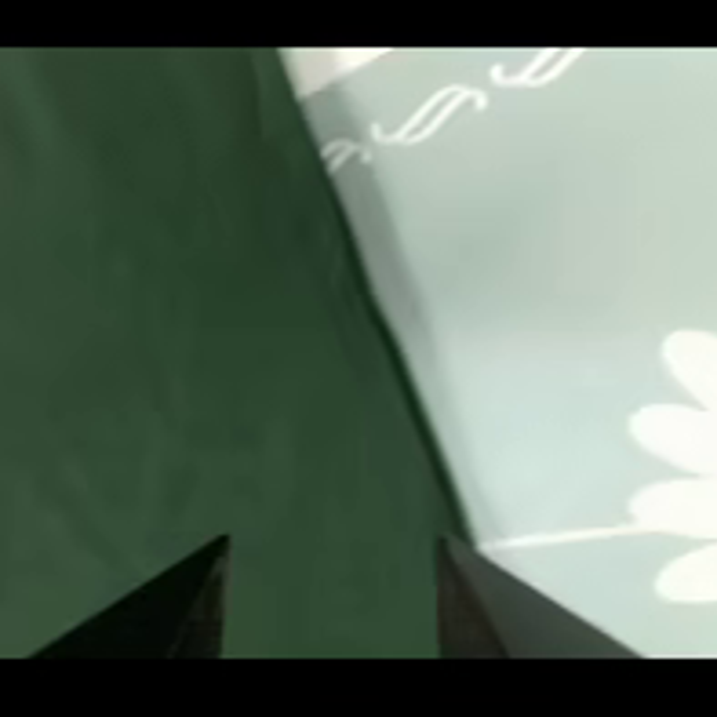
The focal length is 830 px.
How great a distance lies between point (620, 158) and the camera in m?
0.208

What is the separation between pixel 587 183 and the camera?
0.213 meters

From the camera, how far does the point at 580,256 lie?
218 millimetres

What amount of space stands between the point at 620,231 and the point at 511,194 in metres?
0.030

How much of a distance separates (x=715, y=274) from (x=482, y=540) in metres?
0.103

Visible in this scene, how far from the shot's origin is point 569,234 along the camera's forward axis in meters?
0.218

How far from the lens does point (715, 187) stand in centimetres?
19.9

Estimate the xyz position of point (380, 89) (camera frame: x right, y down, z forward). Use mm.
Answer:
(6, -74, 234)

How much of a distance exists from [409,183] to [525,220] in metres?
0.035

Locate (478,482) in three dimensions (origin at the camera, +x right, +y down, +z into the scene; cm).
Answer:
(3.6, 3.7, 25.0)

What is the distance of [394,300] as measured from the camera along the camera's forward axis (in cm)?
24.8

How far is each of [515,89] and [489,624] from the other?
13.4cm

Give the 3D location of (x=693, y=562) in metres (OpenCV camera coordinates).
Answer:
(0.089, 0.054, 0.224)

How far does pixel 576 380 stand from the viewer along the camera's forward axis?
226 mm

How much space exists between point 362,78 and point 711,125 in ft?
0.301

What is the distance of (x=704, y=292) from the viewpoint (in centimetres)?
20.6

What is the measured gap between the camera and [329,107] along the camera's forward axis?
24.2 cm

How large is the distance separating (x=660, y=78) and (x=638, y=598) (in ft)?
0.448
